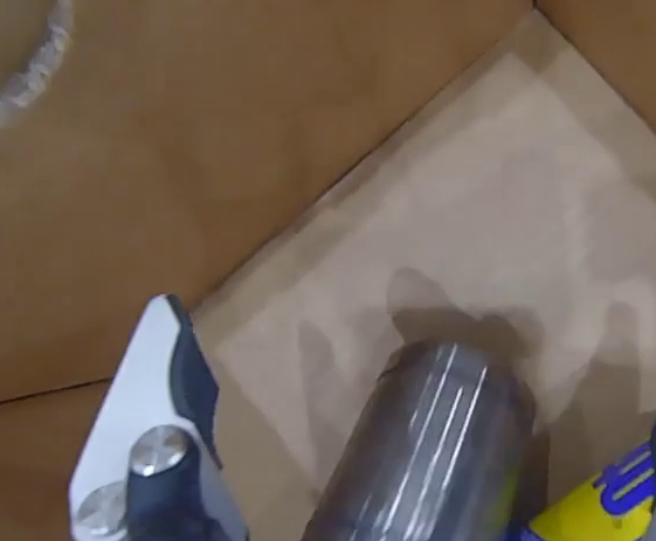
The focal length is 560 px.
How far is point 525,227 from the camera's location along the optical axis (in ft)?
0.614

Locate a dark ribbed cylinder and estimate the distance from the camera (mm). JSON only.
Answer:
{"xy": [419, 484], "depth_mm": 135}

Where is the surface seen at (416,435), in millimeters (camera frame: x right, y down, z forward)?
(21, 43, 143)

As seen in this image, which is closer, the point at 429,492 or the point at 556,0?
the point at 429,492

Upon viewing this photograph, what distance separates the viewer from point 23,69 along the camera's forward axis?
10.0 cm

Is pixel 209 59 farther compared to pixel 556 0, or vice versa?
pixel 556 0

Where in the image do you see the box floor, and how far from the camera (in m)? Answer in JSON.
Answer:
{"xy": [541, 147], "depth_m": 0.185}

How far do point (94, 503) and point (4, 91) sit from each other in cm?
6.6

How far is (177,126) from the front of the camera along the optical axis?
0.133 m

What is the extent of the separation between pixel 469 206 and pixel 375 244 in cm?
3.7

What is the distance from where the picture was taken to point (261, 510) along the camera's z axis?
0.738ft

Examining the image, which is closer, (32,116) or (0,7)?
(0,7)

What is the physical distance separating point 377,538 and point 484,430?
0.124 feet

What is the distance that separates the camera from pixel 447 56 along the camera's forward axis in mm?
174

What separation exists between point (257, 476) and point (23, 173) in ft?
0.482

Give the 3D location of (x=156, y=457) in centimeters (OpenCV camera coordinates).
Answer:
(-2.5, 2.8, 8.9)

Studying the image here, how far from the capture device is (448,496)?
13.4cm

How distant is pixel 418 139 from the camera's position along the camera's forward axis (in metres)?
0.201

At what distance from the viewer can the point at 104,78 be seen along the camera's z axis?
110 mm
